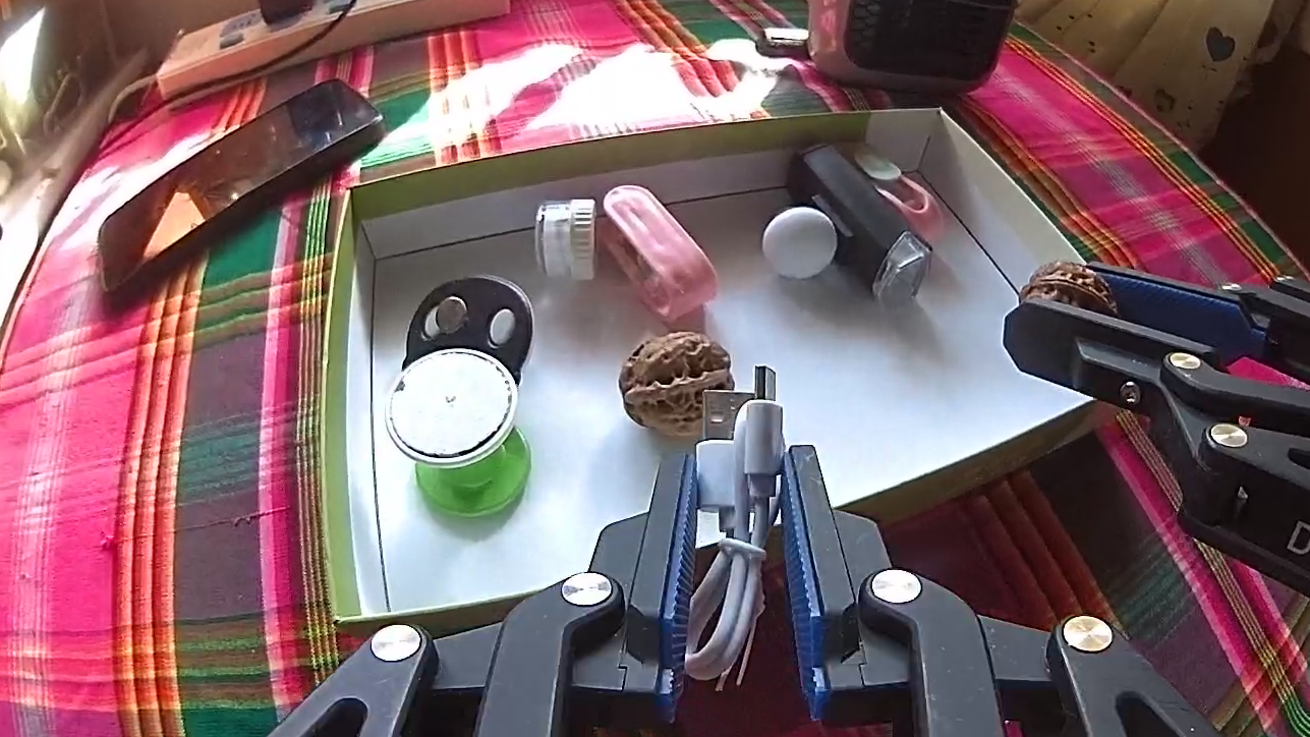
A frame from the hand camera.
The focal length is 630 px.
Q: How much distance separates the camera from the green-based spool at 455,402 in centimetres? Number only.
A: 13.9
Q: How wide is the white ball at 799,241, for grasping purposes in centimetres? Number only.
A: 2.6
